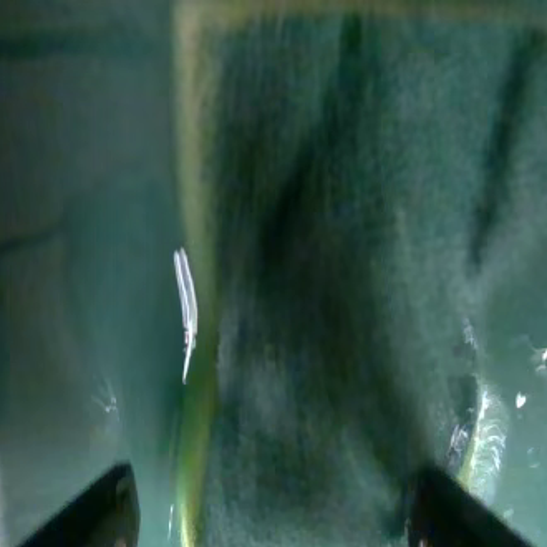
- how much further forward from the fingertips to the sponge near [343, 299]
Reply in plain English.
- About 1.3 centimeters, forward only.
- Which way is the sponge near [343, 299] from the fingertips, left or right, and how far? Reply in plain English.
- 1.3 centimeters right, roughly.
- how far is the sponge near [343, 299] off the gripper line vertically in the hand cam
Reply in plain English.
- Move 3.1 centimeters up.
